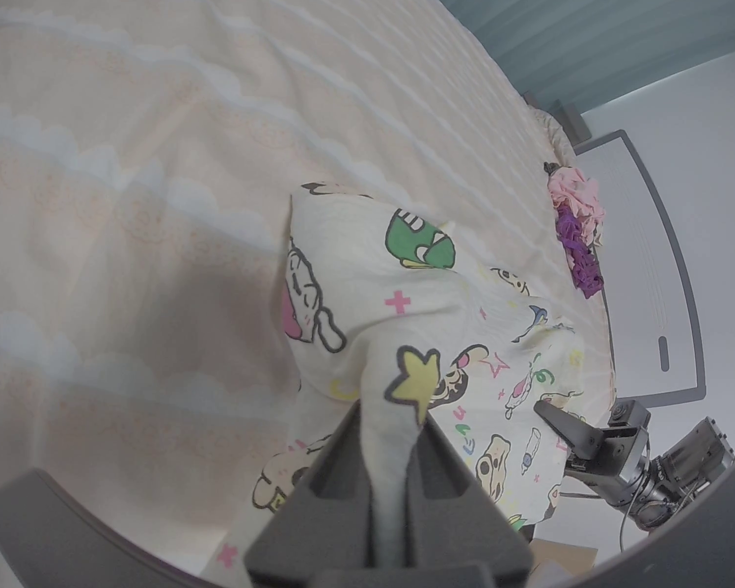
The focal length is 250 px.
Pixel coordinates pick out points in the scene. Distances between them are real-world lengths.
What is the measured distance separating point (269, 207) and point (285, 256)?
2.6cm

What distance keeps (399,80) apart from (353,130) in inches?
5.35

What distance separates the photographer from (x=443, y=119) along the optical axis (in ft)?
0.862

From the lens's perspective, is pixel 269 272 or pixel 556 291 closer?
pixel 269 272

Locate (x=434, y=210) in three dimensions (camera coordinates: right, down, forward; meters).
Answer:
(0.058, -0.071, 0.207)

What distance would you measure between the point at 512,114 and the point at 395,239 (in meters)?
0.793

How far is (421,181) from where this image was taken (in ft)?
0.665

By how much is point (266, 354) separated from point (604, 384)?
1176 millimetres

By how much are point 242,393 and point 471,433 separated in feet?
0.376

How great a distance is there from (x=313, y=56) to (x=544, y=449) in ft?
1.201

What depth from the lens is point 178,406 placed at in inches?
3.27

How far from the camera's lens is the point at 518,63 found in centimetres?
93.0

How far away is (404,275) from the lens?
0.342 ft

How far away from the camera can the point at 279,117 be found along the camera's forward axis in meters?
0.129

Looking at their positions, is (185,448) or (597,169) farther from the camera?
(597,169)

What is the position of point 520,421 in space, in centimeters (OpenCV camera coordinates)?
(10.6, 9.4, 15.4)

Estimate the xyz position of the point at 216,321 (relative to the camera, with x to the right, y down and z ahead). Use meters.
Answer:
(-0.063, 0.012, 0.099)

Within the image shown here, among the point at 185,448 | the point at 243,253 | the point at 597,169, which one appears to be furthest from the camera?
the point at 597,169

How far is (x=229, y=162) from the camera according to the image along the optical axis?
0.109m

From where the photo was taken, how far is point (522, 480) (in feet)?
0.460

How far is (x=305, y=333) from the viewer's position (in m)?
0.101

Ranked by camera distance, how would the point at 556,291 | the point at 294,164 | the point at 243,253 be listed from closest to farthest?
1. the point at 243,253
2. the point at 294,164
3. the point at 556,291

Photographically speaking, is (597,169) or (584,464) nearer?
(584,464)
